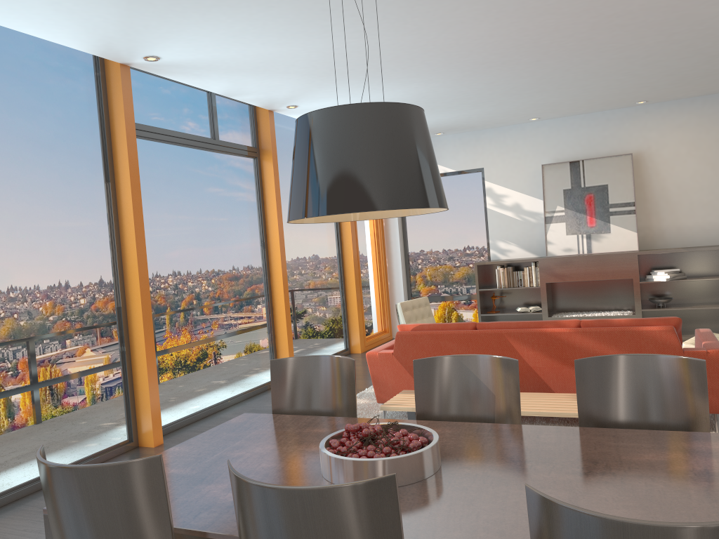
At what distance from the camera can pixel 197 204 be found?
6.12 metres

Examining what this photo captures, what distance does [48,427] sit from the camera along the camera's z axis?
14.6ft

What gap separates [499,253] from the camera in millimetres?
9457

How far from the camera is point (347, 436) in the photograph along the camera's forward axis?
2.30 metres

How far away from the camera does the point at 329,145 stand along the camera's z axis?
1.96 m

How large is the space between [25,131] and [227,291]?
8.44 feet

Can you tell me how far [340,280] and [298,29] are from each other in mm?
4732

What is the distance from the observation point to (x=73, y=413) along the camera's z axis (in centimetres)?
465

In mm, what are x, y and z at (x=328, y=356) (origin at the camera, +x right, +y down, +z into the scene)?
(-158, 466, 3151)

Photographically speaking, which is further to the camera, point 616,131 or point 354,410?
point 616,131

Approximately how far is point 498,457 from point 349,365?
3.26 feet

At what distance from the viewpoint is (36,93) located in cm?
454

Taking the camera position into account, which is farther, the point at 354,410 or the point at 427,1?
the point at 427,1

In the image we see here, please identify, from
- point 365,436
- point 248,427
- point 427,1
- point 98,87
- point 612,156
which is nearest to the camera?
point 365,436

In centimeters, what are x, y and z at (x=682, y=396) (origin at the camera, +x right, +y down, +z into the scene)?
(126, 52, 244)

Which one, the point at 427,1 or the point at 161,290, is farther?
the point at 161,290

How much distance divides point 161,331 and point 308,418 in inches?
119

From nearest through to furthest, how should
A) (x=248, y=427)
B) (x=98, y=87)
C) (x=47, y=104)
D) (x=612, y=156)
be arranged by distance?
1. (x=248, y=427)
2. (x=47, y=104)
3. (x=98, y=87)
4. (x=612, y=156)

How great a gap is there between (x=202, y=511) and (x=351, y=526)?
74cm

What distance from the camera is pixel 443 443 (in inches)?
95.3

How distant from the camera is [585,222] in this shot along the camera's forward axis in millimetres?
8658

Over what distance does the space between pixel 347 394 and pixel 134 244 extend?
2.83 meters

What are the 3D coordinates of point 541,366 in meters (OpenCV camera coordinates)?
(1.34, 0.75, 4.59)
